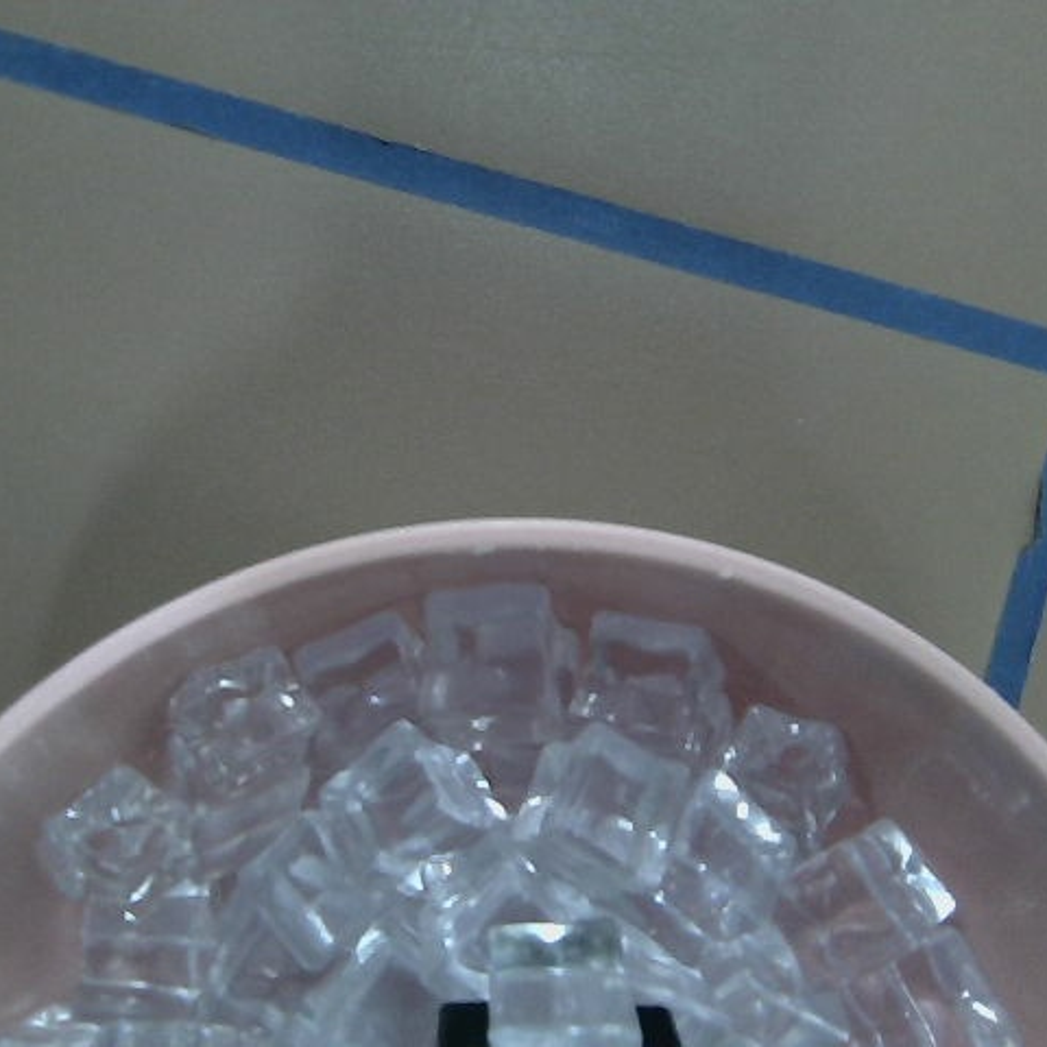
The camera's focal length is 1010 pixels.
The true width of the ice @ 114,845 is 2.4 cm.
